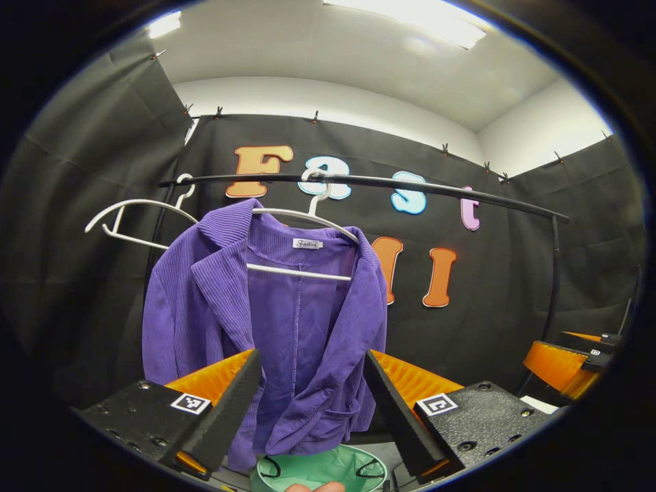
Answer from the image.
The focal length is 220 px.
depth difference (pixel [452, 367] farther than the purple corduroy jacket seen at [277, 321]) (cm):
41.0
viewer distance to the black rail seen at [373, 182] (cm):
34.6
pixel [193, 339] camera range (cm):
22.0
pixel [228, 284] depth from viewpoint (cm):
23.9
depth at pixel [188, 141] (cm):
99.2
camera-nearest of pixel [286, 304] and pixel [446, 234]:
pixel [286, 304]
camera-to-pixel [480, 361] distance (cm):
69.8
